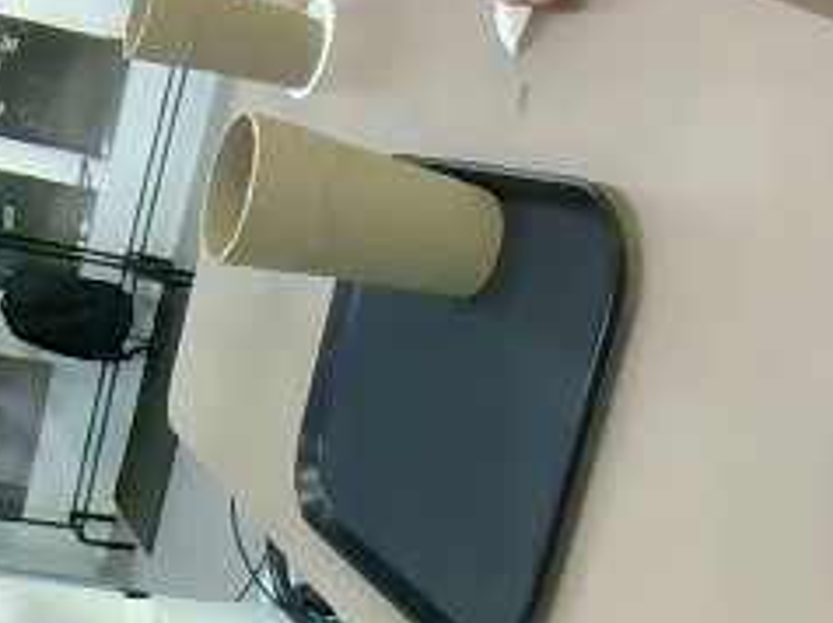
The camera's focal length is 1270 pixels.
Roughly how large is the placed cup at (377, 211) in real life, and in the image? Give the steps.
Physical size: about 17.2 cm
Edge pixels: (207, 183), (500, 232)
Size in pixels = sqrt((500 - 207)^2 + (232 - 183)^2) = 297 px
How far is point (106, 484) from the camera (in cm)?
472.5
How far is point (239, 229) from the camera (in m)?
0.654
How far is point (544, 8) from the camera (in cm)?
71.0
